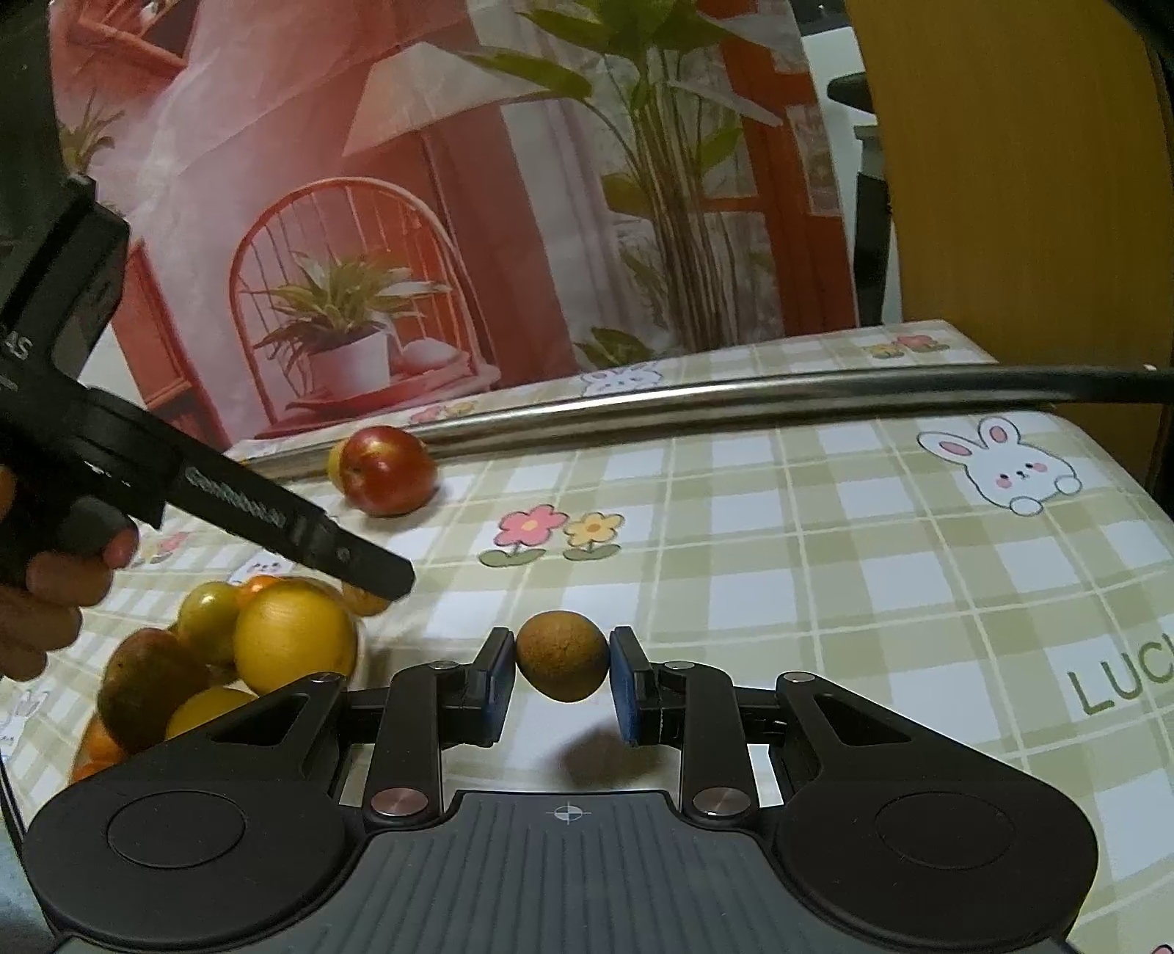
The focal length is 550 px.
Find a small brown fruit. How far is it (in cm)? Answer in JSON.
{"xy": [560, 643], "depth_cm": 13.5}
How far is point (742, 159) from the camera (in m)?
0.563
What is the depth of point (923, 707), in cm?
15.5
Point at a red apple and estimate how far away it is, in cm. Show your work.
Pixel: (385, 465)
Edge pixels: (387, 425), (387, 516)
Apparent size = 516 - 425 = 91 px
Actual size ≈ 6.3 cm
Distance from the camera = focal length * actual size / apparent size = 550 * 6.3 / 91 = 38.1 cm
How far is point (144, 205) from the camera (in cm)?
64.8
